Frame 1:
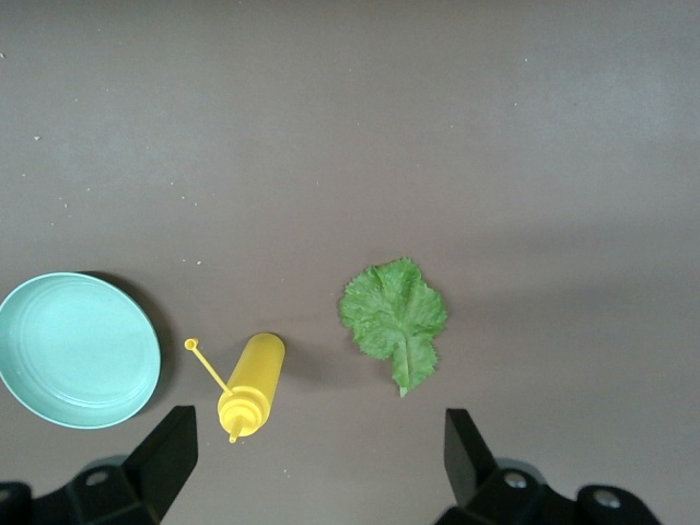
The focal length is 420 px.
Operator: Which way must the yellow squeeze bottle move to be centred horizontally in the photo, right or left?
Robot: right
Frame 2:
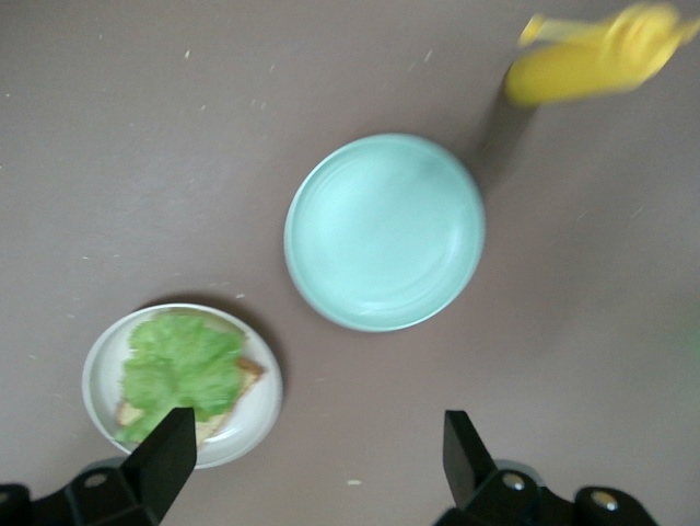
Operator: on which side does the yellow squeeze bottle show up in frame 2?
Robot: right
